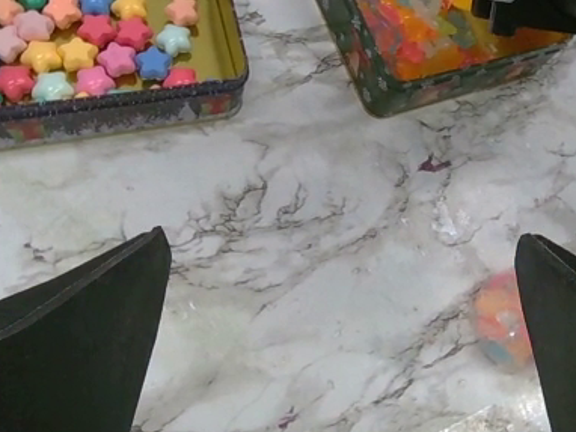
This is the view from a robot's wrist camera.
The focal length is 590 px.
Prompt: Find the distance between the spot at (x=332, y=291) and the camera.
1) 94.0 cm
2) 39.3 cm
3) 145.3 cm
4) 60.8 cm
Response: 2) 39.3 cm

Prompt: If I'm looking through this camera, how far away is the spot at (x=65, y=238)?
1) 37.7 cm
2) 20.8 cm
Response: 1) 37.7 cm

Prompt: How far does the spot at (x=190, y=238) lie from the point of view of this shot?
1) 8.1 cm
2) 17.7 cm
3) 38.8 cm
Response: 3) 38.8 cm

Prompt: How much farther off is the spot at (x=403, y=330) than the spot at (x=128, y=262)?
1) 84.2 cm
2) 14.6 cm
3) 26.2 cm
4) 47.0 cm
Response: 3) 26.2 cm

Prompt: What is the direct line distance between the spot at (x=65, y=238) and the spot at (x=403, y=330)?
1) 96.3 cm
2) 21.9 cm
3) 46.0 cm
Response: 2) 21.9 cm

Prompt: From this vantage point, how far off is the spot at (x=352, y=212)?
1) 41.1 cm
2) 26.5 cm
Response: 1) 41.1 cm

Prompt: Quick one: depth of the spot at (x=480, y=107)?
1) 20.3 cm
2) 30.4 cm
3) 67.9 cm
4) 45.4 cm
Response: 4) 45.4 cm

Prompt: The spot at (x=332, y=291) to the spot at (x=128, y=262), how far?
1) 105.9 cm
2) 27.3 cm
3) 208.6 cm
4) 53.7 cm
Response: 2) 27.3 cm

